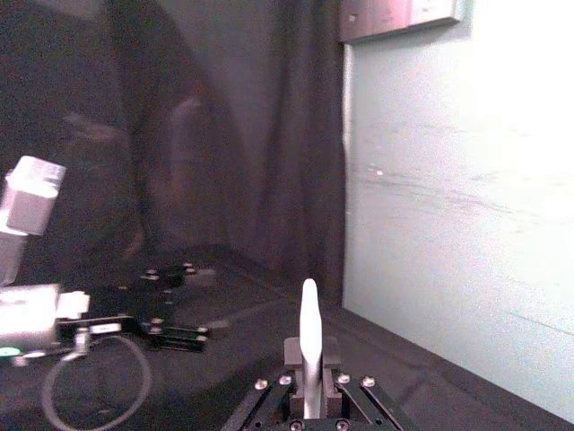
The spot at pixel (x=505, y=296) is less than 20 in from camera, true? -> no
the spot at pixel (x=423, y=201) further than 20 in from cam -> yes
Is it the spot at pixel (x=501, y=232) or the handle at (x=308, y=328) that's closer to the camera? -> handle at (x=308, y=328)
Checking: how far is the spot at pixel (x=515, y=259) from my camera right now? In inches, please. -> 25.2
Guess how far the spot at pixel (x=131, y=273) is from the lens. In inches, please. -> 28.5
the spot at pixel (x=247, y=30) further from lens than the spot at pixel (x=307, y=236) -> no
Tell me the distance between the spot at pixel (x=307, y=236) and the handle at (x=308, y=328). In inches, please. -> 30.4
